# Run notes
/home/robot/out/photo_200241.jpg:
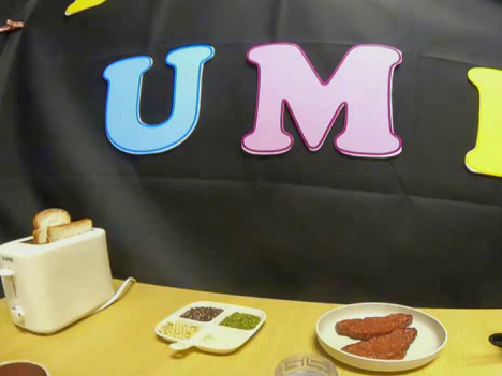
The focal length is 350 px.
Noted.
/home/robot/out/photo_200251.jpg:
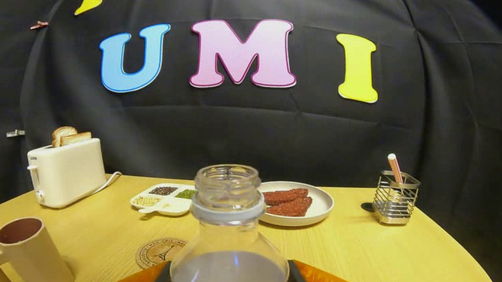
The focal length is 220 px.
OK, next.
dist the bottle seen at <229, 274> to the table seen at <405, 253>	33.0 cm
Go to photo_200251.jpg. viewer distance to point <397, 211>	35.1 cm
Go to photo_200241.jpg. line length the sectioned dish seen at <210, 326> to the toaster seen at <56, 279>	27.1 cm
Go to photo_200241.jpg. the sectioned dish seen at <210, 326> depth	50.0 cm
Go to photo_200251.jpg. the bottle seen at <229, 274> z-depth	8.6 cm
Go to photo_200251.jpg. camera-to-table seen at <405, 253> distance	24.3 cm
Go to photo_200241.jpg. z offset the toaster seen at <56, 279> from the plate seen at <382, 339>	8.3 cm
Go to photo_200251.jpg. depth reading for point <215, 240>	9.3 cm
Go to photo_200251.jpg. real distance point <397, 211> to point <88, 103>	106.3 cm
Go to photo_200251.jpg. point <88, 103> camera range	70.5 cm
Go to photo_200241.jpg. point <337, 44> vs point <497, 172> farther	point <337, 44>
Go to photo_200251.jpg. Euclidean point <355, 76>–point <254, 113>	38.9 cm
